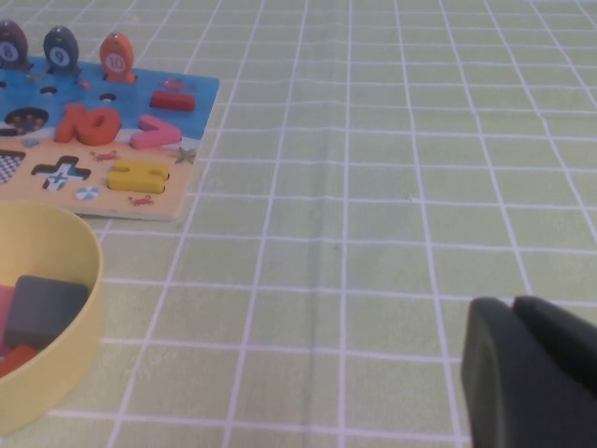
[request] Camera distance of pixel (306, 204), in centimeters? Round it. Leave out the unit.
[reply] 37
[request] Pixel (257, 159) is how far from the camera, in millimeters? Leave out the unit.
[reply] 413
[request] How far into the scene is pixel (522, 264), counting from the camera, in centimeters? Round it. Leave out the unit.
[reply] 32
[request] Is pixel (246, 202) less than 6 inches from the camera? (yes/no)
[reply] no
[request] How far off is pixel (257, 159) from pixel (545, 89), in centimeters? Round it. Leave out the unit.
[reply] 25
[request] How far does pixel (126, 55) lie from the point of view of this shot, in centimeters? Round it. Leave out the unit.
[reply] 48
